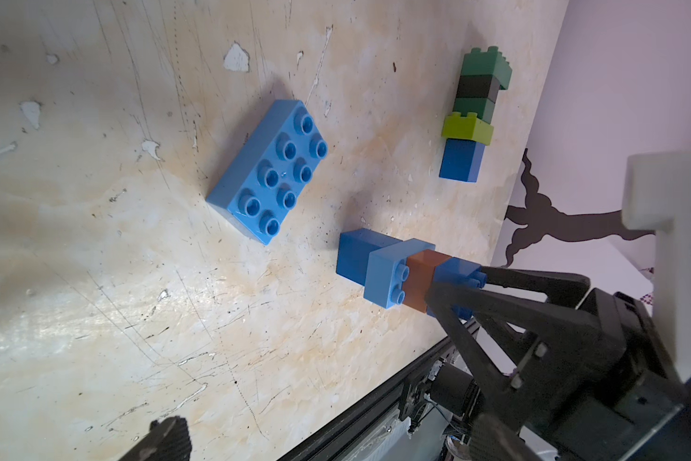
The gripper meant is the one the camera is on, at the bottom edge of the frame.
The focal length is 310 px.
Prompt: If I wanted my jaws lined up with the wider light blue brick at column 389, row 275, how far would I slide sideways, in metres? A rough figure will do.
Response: Right by 0.04 metres.

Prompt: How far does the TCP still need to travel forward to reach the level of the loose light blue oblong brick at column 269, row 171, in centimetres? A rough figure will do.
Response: About 9 centimetres.

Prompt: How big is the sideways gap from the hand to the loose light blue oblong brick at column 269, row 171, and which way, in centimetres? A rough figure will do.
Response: Left by 3 centimetres.

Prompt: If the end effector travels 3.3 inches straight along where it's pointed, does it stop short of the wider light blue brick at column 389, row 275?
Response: Yes.

